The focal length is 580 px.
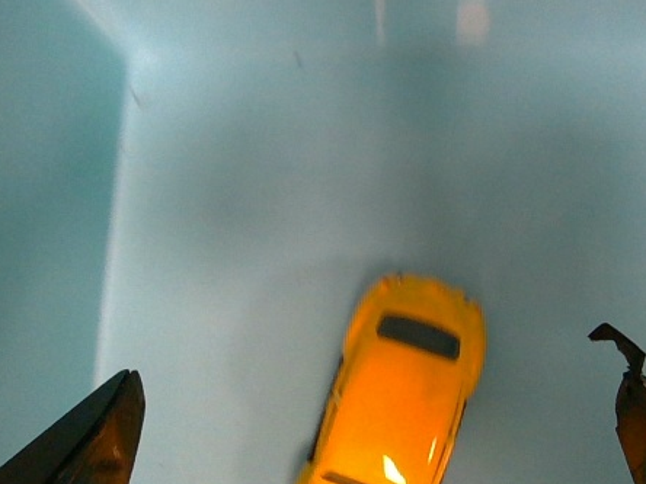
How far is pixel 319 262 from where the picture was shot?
21.9cm

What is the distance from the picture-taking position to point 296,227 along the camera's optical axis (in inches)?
8.76

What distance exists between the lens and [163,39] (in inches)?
9.19

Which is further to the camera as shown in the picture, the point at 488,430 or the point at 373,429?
the point at 488,430

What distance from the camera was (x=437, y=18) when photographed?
206mm

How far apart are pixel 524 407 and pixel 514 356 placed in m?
0.02

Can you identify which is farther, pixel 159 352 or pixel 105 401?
pixel 159 352

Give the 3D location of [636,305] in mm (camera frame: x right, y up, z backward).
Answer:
(110, -22, -203)

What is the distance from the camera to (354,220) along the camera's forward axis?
0.22 metres

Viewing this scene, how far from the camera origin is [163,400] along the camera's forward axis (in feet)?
0.71

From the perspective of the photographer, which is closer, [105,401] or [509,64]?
[105,401]

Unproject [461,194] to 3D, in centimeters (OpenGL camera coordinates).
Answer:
(5.2, 1.8, -21.7)

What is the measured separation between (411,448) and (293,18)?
6.00 inches

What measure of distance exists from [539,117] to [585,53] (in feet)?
0.10

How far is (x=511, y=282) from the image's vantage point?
0.686ft

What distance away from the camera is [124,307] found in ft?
0.74

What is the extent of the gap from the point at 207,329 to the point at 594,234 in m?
0.15

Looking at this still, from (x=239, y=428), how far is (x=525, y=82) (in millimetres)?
169

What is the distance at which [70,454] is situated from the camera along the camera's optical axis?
3.00 inches

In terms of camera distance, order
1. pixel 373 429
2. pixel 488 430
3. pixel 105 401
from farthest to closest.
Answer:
pixel 488 430 > pixel 373 429 > pixel 105 401

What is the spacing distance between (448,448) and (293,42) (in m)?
0.16

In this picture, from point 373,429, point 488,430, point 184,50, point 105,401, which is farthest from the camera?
point 184,50

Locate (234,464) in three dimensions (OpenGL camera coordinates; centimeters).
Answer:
(-3.2, -8.1, -20.9)
